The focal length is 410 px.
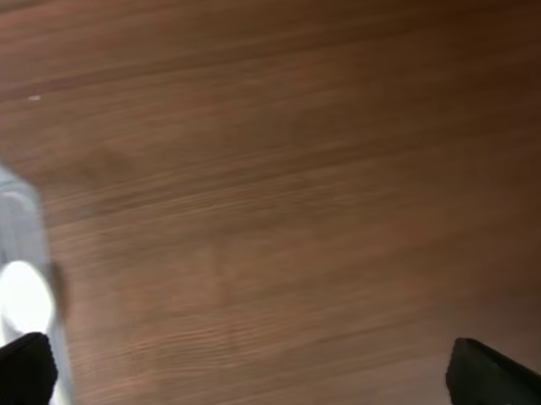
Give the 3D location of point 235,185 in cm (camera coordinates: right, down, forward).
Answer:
(-3.2, -1.5, 36.3)

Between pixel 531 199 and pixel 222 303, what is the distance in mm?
284

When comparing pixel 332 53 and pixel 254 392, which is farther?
pixel 332 53

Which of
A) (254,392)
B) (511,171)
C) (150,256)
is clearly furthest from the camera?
(511,171)

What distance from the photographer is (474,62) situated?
1.318 feet

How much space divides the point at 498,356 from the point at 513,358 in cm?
31.0

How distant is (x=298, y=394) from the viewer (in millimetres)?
323

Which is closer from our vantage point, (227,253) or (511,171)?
(227,253)

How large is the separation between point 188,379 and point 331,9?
1.201ft

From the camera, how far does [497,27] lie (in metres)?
0.41

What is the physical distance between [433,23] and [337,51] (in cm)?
10.2

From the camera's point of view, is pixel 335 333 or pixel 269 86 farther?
pixel 269 86

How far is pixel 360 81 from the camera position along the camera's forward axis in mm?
392

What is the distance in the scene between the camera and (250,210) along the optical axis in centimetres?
35.8

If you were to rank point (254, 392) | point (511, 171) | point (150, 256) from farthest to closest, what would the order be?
point (511, 171) → point (150, 256) → point (254, 392)

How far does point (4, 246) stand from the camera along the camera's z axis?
1.116 feet

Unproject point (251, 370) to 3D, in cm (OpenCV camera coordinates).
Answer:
(-1.6, 13.4, 32.6)

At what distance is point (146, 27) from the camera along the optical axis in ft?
1.31

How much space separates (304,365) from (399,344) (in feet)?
0.26

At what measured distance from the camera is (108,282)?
0.34 meters

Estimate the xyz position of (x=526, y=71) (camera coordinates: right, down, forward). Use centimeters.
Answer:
(24.3, -12.5, 40.2)

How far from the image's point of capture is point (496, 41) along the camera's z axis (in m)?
0.41

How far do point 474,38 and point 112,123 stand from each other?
0.36 meters
